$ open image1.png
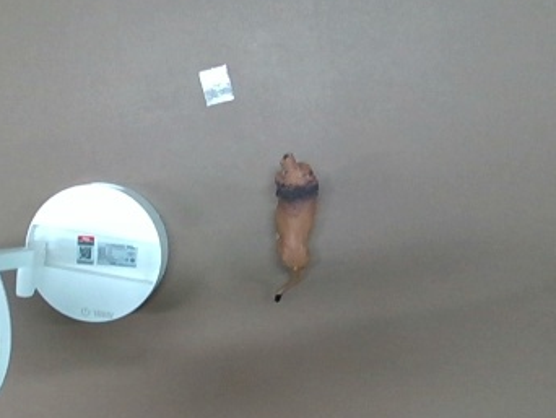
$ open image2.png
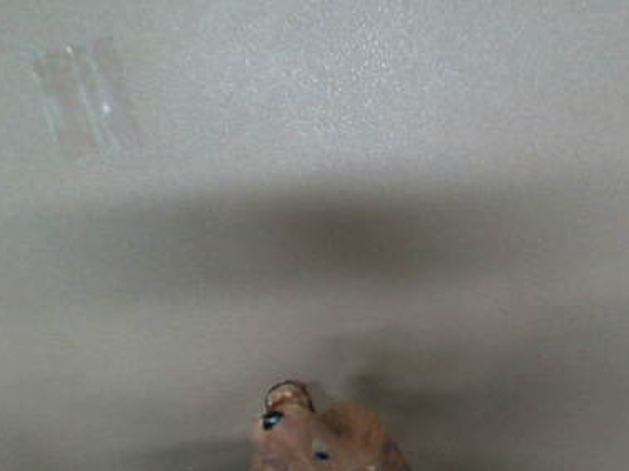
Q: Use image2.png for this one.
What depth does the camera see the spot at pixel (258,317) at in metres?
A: 0.192 m, roughly.
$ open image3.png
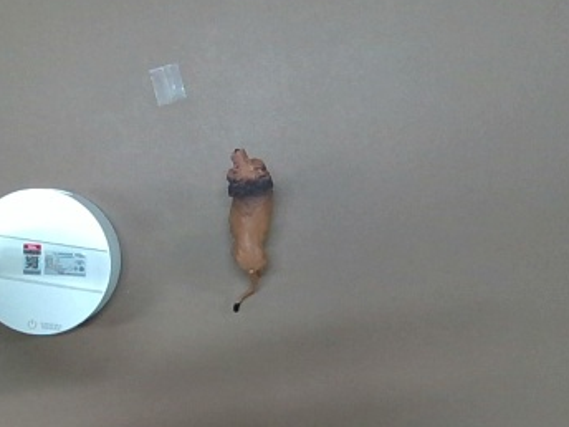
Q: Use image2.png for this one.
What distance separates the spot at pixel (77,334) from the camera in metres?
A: Somewhere near 0.196 m.
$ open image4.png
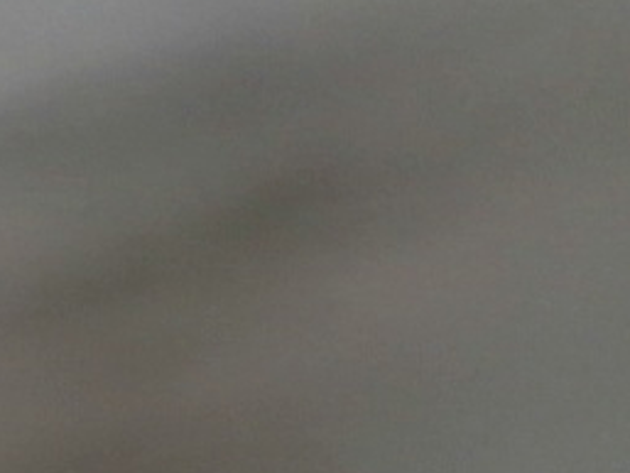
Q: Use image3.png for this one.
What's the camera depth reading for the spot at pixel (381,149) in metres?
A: Looks like 0.536 m.
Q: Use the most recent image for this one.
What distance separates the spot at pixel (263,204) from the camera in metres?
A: It's 0.505 m away.
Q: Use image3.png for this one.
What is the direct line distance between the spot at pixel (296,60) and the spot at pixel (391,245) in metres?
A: Just about 0.168 m.
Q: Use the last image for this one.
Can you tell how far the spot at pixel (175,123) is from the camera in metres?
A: About 0.483 m from the camera.
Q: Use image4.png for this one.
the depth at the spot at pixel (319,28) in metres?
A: It's 0.482 m away.
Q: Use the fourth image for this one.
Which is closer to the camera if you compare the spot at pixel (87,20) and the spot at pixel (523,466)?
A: The spot at pixel (87,20) is closer.
